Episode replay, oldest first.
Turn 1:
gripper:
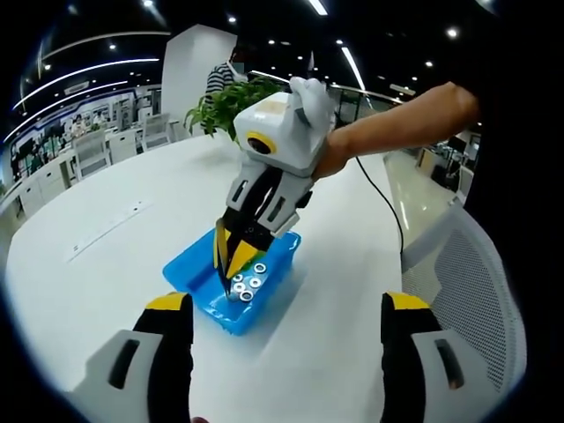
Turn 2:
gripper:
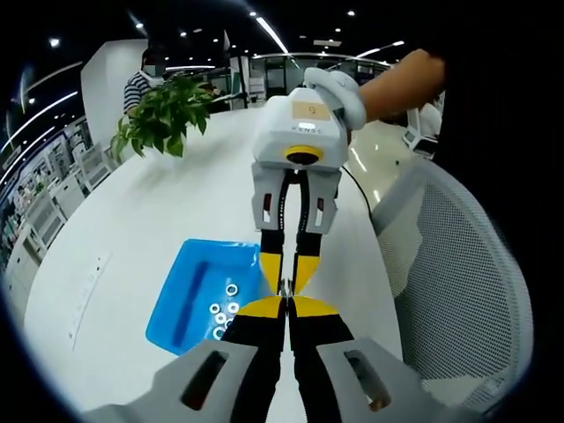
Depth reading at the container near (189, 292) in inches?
Estimated at 9.3 in.
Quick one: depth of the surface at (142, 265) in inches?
I'd say 10.7 in.
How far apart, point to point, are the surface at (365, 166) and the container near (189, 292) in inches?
It comes to 92.4 in.
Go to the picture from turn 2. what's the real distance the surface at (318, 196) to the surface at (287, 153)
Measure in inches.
It comes to 2.5 in.
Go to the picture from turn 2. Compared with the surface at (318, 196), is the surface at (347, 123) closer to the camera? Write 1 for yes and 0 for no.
1
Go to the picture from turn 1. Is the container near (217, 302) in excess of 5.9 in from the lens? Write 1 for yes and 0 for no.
1
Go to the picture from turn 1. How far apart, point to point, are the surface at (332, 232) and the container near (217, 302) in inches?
Roughly 10.3 in in a straight line.
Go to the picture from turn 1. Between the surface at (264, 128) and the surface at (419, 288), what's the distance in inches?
I'd say 13.9 in.
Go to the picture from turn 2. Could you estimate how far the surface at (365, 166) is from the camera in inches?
About 84.9 in from the camera.
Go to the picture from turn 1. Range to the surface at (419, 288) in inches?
Its depth is about 10.1 in.
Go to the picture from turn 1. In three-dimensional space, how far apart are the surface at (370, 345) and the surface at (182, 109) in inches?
Around 145.3 in, point to point.
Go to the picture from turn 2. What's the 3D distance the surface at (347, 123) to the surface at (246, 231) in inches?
That's roughly 10.5 in.
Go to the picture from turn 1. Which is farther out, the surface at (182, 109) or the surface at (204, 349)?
Looks like the surface at (182, 109).
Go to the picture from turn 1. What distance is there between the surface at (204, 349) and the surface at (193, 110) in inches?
Best guess: 28.5 in.
